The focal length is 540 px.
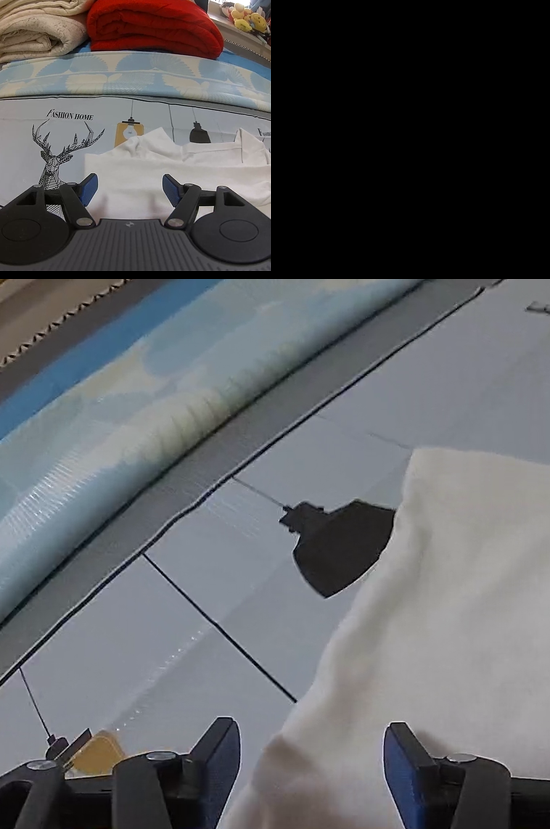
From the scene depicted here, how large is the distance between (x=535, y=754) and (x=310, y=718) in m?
0.076

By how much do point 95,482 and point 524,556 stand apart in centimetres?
27.1

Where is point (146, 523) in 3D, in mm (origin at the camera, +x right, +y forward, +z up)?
(-76, 316, 18)

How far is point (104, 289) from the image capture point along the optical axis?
92.3 centimetres

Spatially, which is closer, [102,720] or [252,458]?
[102,720]

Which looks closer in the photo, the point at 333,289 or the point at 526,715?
the point at 526,715

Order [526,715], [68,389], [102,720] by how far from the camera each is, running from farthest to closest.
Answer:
1. [68,389]
2. [102,720]
3. [526,715]

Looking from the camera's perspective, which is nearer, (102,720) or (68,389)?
(102,720)

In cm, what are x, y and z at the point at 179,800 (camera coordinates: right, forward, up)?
(-1.7, 8.5, -4.1)

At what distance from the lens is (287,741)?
6.86 inches

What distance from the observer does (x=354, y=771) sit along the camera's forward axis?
0.534ft

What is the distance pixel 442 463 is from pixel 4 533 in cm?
30.8

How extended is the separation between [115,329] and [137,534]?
49.9 cm

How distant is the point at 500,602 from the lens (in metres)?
0.189

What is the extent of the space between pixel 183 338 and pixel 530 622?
44.8 centimetres

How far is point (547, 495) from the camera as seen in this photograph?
0.681 ft

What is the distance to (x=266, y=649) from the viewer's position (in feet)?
0.711

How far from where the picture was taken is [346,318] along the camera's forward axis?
1.306 ft

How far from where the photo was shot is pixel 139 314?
2.245 feet

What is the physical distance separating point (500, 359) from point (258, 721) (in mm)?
253

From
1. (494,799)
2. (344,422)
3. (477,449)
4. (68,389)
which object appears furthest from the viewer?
(68,389)

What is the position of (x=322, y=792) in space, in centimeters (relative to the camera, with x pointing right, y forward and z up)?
(1.4, 16.0, -7.5)

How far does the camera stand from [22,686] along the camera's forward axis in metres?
0.263
